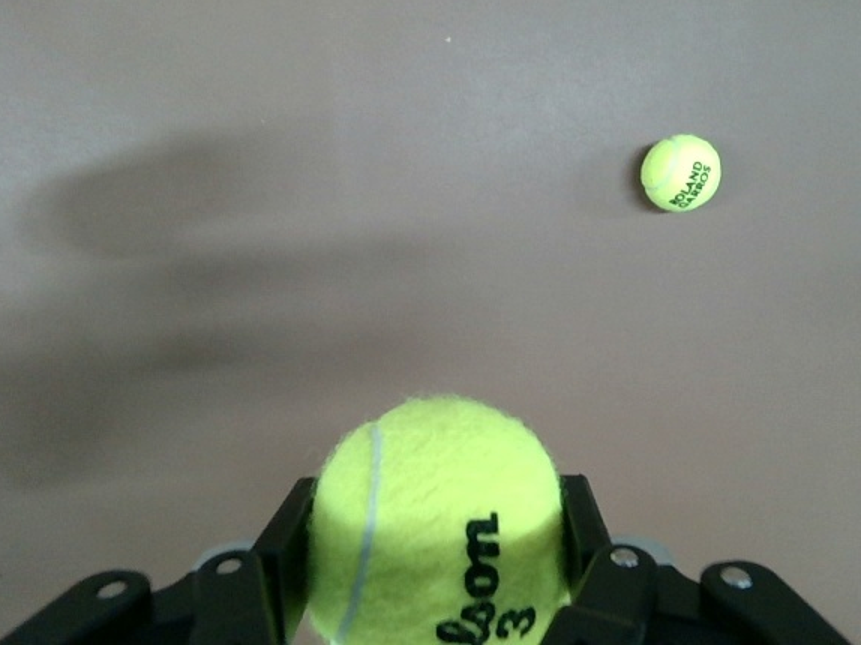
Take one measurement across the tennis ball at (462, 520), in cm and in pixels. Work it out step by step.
Real size ≈ 5.7 cm
Endpoints: (311, 520), (563, 520)
Size in pixels = 563 − 311 = 252 px
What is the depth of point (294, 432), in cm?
59.1
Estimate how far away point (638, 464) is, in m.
0.617
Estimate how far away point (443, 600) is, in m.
0.112
